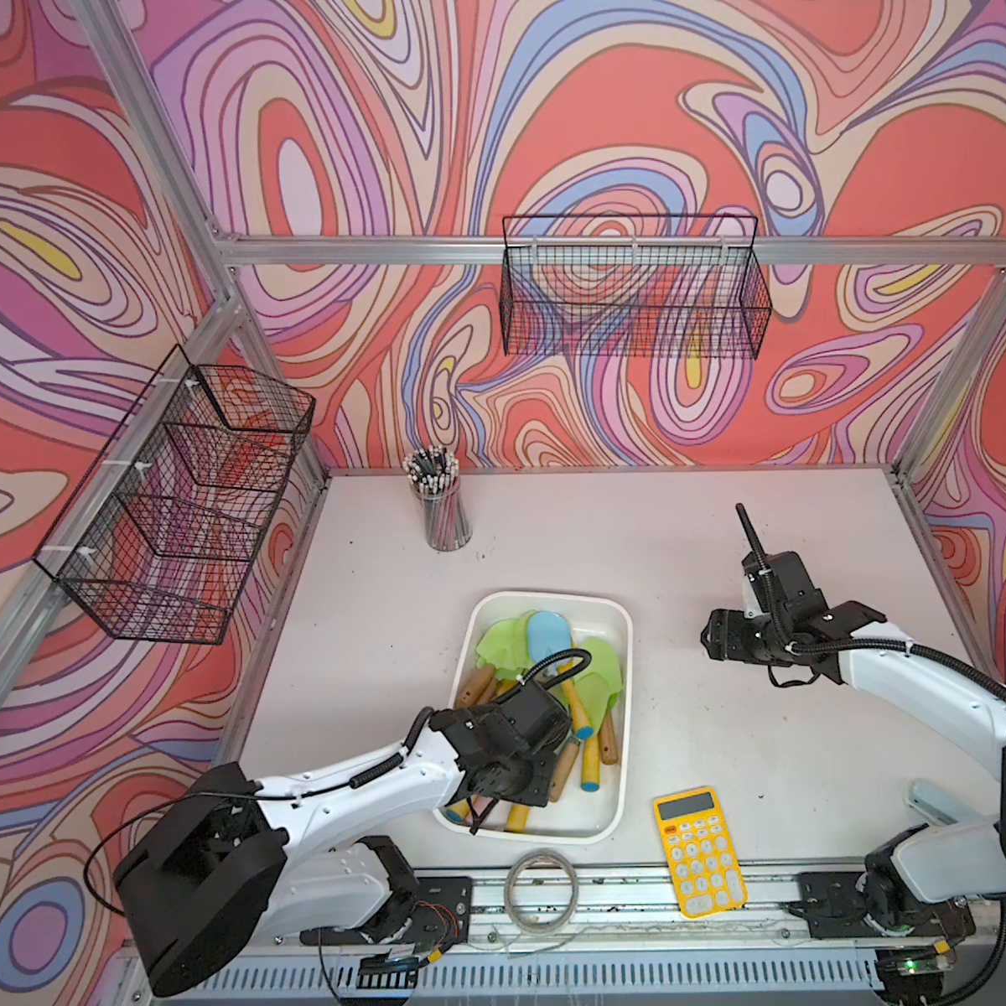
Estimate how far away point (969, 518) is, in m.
1.068
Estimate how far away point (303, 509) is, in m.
1.219
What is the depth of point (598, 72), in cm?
76.5
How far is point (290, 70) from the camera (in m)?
0.757
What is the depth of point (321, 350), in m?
1.052
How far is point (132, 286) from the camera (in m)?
0.763
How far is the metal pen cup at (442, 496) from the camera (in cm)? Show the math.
True size ≈ 19.5 cm
Edge pixels: (424, 445), (460, 548)
Apparent size = sqrt((460 - 424)^2 + (548 - 445)^2) = 109 px
Focal length ≈ 610 px
Depth = focal length * true size / apparent size = 610 * 19.5 / 109 = 109.1 cm
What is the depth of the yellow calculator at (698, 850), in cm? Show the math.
True size ≈ 8.6 cm
Edge pixels: (665, 858), (730, 842)
Apparent size = sqrt((730 - 665)^2 + (858 - 842)^2) = 67 px
Depth = focal length * true size / apparent size = 610 * 8.6 / 67 = 78.3 cm
